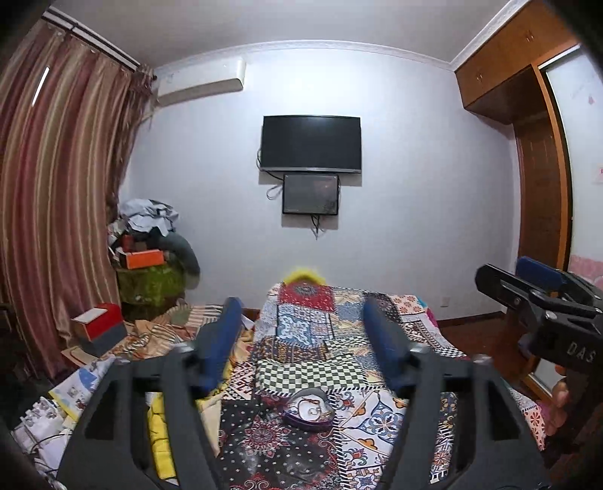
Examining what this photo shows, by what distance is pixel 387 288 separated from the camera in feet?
5.690

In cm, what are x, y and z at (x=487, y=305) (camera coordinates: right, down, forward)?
(186.3, 63.6, 172.2)

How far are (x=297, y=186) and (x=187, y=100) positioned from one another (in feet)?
4.367

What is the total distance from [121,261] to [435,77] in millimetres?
3012

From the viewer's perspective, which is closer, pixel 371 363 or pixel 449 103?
pixel 371 363

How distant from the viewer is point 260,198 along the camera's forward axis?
5.521ft

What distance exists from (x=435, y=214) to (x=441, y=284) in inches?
23.42

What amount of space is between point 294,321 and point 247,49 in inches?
86.84

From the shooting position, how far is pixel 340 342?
29.12 inches

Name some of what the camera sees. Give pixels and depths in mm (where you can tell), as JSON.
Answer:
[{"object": "mounted TV", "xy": [310, 143], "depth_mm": 1553}, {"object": "cluttered green stand", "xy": [148, 280], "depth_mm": 1321}, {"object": "purple heart-shaped jewelry box", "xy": [310, 411], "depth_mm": 360}, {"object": "red box", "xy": [99, 323]}, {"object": "bed", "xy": [339, 362], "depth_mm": 570}, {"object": "wooden wardrobe", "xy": [543, 189]}]

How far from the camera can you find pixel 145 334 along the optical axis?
793 mm

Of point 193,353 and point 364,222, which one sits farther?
point 364,222

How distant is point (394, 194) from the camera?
5.358 ft

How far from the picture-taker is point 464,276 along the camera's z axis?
5.540 feet

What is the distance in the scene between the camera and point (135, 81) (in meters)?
1.319

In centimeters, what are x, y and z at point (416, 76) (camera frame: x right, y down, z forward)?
(101.8, -148.5, 148.7)

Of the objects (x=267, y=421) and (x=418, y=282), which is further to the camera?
(x=418, y=282)

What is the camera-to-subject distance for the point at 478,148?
1.534 meters
